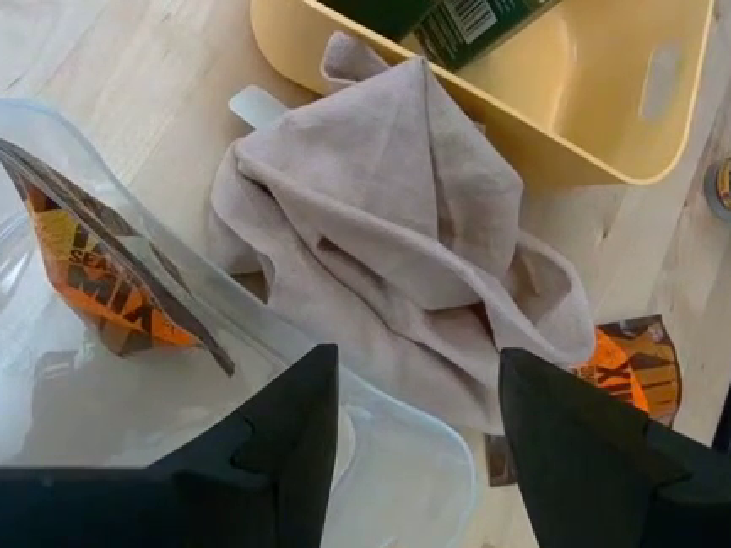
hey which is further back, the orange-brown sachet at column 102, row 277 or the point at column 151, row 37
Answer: point at column 151, row 37
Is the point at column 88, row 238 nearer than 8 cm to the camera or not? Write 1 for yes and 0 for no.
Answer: 0
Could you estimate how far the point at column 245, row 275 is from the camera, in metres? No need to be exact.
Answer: 0.24
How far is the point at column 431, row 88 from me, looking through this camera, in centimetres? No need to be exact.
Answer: 19
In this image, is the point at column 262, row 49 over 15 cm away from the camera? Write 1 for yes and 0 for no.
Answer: 1
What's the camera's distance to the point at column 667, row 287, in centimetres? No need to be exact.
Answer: 36
